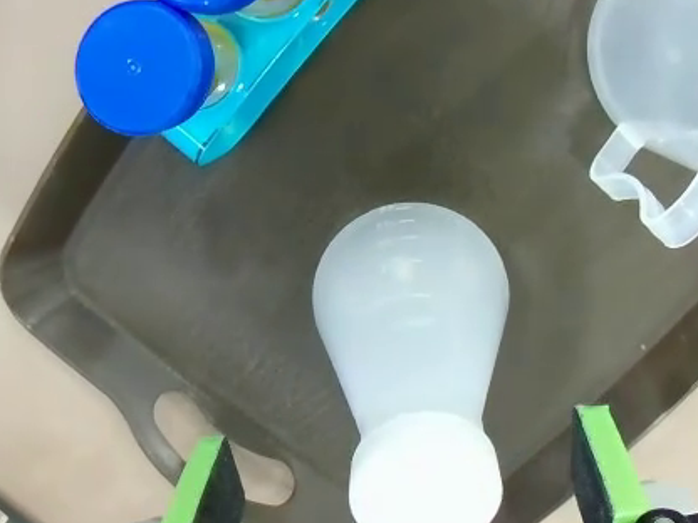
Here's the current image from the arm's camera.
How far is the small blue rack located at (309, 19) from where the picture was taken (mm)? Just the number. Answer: 184
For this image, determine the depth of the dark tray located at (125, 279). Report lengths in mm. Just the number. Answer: 280
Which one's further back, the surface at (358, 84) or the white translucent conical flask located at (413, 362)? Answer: surface at (358, 84)
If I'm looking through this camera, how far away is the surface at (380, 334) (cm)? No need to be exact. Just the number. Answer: 18
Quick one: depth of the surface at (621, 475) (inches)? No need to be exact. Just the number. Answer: 4
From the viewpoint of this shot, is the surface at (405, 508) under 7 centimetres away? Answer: No.
